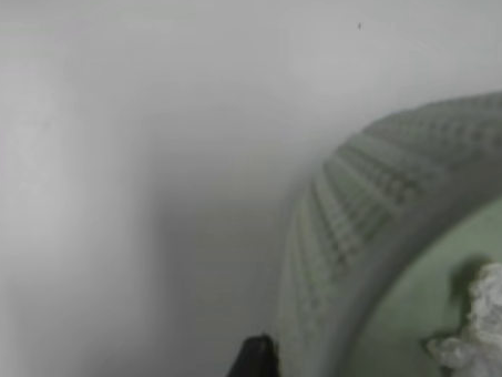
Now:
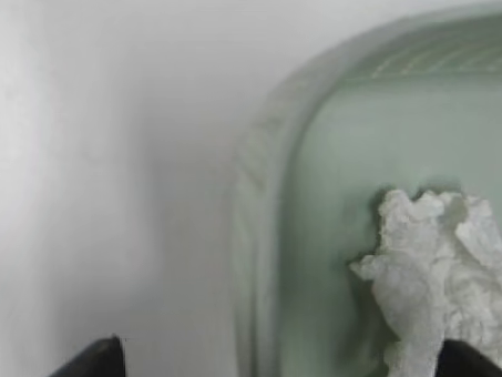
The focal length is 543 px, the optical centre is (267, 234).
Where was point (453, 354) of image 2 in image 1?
on the gripper
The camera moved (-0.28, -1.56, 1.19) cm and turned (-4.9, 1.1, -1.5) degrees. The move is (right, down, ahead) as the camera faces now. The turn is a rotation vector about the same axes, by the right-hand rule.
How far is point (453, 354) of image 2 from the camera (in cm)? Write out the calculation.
Match in image 1: it moves with the camera, so can't triangulate
Depth ~ 10.9 cm
